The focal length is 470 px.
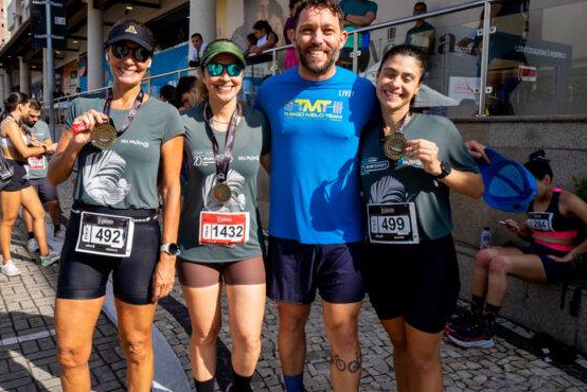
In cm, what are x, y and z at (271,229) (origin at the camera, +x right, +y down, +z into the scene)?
(-12, 18, 255)

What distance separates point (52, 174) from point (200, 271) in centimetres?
91

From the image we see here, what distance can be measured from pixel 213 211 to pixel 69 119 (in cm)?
86

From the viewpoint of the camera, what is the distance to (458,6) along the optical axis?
5207 millimetres

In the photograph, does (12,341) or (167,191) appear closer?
(167,191)

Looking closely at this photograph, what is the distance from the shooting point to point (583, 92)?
4391mm

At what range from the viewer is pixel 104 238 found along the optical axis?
2229mm

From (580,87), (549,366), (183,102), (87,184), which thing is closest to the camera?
(87,184)

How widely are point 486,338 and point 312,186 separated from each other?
249cm

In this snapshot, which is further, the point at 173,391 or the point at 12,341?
the point at 12,341

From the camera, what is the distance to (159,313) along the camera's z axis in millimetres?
4439

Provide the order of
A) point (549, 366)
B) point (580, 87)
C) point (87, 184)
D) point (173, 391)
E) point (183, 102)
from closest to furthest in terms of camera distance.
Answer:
point (87, 184) < point (173, 391) < point (549, 366) < point (580, 87) < point (183, 102)

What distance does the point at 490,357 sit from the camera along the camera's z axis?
3828 millimetres

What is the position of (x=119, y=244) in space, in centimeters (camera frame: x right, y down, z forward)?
(-85, 24, 225)

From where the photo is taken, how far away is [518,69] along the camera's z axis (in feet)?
15.9

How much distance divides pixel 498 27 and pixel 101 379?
4.89 metres

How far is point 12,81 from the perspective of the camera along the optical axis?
48510mm

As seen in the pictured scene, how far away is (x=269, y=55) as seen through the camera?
712cm

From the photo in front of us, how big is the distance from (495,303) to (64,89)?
32834 mm

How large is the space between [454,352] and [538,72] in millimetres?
2781

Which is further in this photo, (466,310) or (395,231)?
(466,310)

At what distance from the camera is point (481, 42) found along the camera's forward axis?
509 cm

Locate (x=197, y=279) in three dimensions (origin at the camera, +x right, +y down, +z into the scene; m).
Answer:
(-0.51, 0.44, 2.44)
